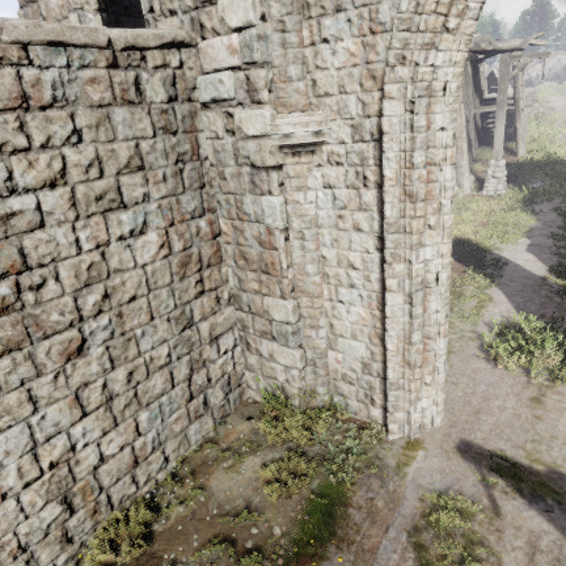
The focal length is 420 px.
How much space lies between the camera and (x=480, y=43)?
18106 millimetres

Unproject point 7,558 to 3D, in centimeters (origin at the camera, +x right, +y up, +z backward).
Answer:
(-325, -326, -520)

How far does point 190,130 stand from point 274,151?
142 cm

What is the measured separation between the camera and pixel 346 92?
524 cm

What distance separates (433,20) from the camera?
14.0 ft

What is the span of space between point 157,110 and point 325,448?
18.5ft

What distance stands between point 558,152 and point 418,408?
56.1 feet

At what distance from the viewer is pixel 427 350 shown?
6.00m

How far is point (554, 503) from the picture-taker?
5.20 metres

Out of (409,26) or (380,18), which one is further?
(380,18)

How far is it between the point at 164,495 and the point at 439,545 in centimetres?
402

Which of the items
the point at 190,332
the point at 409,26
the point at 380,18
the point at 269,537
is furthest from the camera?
the point at 190,332

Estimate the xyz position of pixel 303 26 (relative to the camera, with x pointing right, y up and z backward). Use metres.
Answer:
(0.27, 3.26, -5.28)

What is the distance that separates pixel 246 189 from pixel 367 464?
453 centimetres

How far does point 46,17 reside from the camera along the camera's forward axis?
7.89m

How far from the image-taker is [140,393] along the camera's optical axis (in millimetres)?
6290

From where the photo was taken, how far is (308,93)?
557 cm

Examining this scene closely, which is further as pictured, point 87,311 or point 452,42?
point 87,311

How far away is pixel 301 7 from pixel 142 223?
347cm

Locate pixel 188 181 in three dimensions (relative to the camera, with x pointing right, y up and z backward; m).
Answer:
(-1.40, 1.52, -6.33)

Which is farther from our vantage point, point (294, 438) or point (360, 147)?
point (294, 438)

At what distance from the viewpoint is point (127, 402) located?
6142 millimetres

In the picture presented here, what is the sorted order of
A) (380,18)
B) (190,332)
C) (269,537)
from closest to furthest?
(380,18), (269,537), (190,332)
